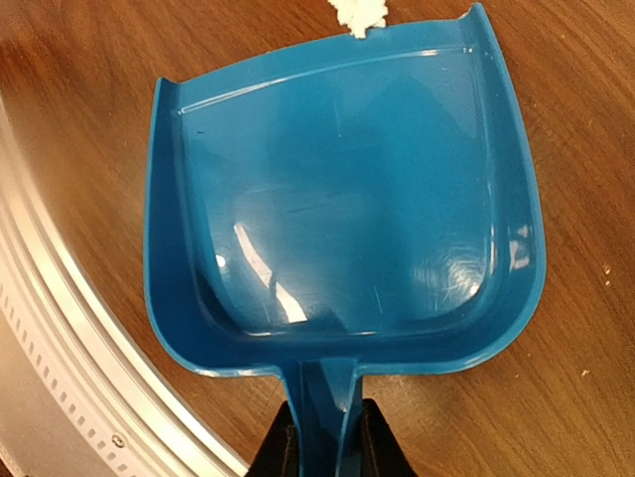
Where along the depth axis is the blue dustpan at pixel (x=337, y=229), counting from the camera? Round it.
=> 11 centimetres
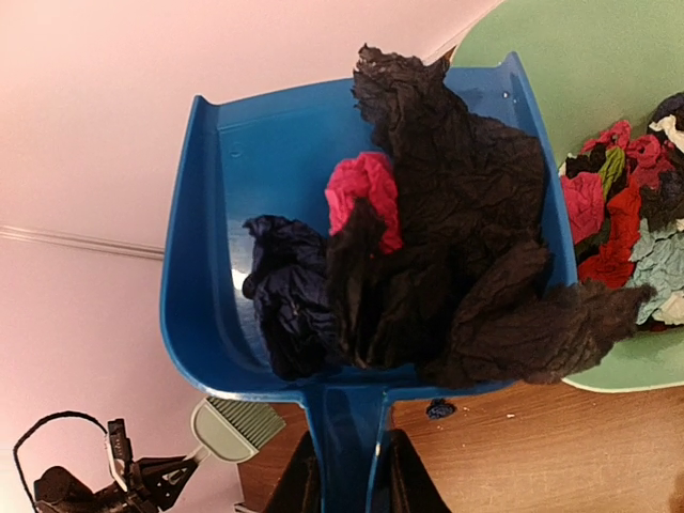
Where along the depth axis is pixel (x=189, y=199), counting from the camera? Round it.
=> 12 centimetres
